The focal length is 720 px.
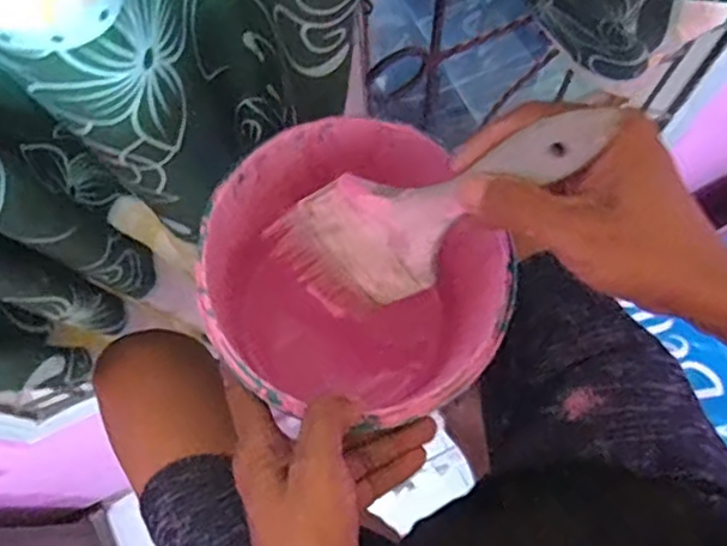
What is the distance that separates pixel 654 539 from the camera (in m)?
0.405

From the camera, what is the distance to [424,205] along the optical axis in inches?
13.40

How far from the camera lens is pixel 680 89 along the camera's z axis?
4.137 ft

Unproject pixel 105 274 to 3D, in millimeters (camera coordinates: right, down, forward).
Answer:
(-194, 1, 541)

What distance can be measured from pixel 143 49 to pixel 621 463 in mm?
348

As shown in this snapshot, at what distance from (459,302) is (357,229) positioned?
0.470ft

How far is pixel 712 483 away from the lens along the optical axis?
426 mm

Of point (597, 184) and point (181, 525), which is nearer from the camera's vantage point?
point (597, 184)

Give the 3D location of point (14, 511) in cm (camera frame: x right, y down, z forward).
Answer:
(-75.1, 51.4, 154.5)

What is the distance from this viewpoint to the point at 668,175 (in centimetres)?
29.7

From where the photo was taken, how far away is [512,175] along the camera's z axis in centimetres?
30.5

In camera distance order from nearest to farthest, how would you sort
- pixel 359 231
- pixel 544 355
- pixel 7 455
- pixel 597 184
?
pixel 597 184 → pixel 359 231 → pixel 544 355 → pixel 7 455

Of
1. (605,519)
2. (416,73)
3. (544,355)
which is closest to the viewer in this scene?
(605,519)

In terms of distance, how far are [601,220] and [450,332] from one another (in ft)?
0.655

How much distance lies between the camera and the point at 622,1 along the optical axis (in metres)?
0.445

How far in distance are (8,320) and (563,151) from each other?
1.399 ft

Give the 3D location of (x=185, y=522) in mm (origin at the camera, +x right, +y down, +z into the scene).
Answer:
(-112, 156, 451)

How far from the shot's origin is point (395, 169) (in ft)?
1.350

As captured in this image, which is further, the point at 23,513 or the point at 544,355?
the point at 23,513

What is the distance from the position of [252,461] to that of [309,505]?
4.6cm

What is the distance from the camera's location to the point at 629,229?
297 millimetres

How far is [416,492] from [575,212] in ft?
3.029

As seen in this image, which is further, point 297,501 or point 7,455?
point 7,455
